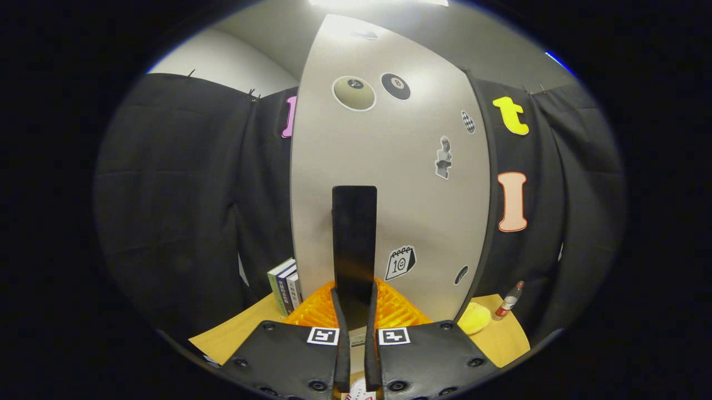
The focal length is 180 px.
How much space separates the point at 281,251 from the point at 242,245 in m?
0.241

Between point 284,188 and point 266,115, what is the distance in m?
0.468

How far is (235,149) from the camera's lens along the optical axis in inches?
28.69

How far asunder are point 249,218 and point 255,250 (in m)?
0.172

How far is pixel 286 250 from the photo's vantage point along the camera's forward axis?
0.680m

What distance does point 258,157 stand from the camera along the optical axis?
709 mm

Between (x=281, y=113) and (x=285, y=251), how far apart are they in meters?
0.721

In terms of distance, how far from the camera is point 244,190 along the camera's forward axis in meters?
0.717

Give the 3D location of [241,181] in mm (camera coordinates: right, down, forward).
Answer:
(-563, -141, 722)

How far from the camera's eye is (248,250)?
0.712 metres

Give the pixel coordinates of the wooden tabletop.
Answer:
[240, 333]

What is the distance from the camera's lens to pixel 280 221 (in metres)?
0.685

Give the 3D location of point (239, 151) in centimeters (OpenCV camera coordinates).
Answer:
(-62.6, -33.1, 74.7)

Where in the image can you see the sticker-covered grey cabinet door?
[389, 167]

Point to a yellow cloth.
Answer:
(474, 319)

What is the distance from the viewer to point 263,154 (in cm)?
70.5

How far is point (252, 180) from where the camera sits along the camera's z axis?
0.711 meters

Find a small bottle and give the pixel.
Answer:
[508, 301]
